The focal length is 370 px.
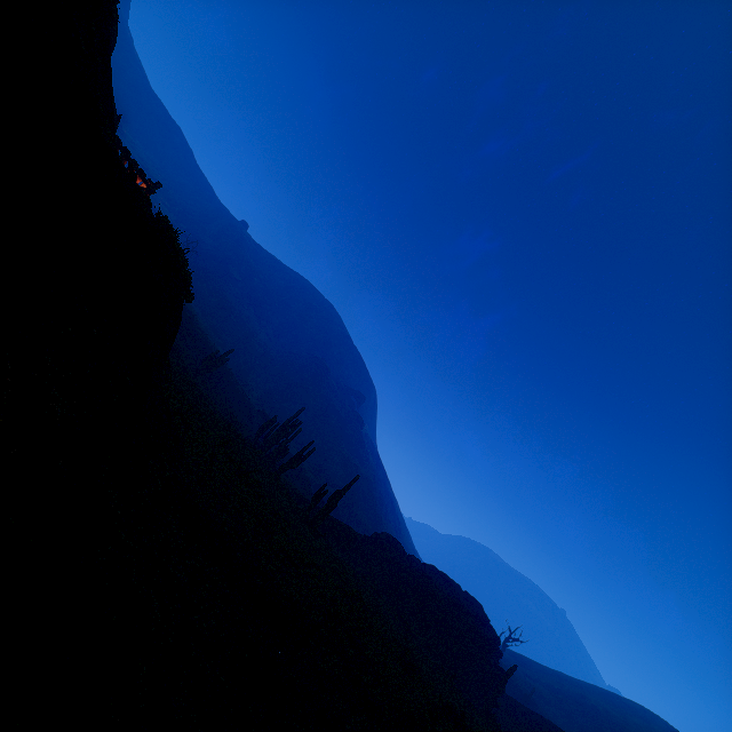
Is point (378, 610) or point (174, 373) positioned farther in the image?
point (174, 373)

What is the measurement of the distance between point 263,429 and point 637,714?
85.1 metres

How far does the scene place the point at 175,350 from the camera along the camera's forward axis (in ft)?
96.0

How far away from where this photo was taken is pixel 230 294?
77812 millimetres

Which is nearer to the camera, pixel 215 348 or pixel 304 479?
pixel 304 479

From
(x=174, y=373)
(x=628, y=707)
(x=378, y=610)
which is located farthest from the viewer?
(x=628, y=707)

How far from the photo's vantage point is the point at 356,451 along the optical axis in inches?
2960

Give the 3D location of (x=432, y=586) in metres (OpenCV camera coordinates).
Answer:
(4.80, 15.81, 26.28)

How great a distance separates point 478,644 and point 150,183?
1315 inches

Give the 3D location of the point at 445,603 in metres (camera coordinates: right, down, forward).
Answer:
(5.57, 16.62, 25.62)

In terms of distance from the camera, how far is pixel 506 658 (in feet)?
219

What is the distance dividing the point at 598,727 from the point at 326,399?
2653 inches

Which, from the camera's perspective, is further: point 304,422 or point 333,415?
point 333,415

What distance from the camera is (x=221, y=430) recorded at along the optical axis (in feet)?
61.9

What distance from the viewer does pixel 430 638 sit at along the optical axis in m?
24.0

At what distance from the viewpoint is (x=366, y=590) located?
1950cm

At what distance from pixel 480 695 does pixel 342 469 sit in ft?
129

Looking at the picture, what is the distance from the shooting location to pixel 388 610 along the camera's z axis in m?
21.7

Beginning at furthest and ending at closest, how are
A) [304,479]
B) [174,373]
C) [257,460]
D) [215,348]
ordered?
[215,348], [304,479], [257,460], [174,373]

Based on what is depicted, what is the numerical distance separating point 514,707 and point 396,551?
55.7ft

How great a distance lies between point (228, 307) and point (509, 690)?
76.1m

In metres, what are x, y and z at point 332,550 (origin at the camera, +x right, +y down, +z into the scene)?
(-1.92, 10.52, 20.84)

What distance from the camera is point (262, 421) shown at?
4809 cm
